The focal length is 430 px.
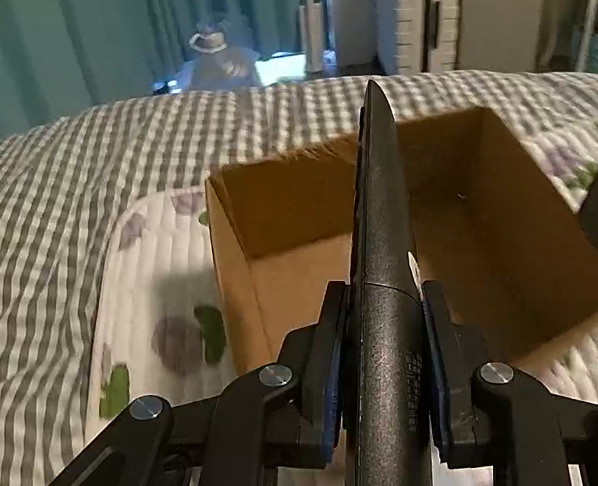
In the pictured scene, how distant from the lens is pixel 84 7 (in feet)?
4.079

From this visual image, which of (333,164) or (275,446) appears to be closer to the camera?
(275,446)

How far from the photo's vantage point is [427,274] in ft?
1.120

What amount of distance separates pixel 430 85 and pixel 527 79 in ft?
0.516

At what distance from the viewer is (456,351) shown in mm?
86

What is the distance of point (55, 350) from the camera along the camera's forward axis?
11.78 inches

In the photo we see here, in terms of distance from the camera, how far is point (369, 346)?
0.310 feet

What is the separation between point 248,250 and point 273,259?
2.6cm

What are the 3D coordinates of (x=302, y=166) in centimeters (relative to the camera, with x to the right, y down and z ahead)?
(0.2, -5.2, 28.8)

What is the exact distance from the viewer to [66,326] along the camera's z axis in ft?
1.020

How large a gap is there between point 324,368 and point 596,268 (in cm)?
22.0

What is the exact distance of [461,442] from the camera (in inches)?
2.62

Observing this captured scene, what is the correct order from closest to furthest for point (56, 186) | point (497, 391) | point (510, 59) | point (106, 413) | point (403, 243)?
1. point (497, 391)
2. point (403, 243)
3. point (106, 413)
4. point (56, 186)
5. point (510, 59)

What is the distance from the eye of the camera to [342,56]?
81.88 inches

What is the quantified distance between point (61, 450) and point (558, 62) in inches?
96.64

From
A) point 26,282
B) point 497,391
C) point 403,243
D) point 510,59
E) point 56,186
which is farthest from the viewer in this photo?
point 510,59

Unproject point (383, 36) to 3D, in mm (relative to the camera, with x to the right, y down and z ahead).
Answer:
(367, -946, 1764)

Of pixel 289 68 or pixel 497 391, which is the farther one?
pixel 289 68

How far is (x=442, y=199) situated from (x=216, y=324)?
224mm

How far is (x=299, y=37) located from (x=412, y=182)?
77.76 inches

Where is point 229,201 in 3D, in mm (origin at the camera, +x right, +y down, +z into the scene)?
(-49, -28, 294)

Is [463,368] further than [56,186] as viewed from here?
No

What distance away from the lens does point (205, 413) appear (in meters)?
0.077
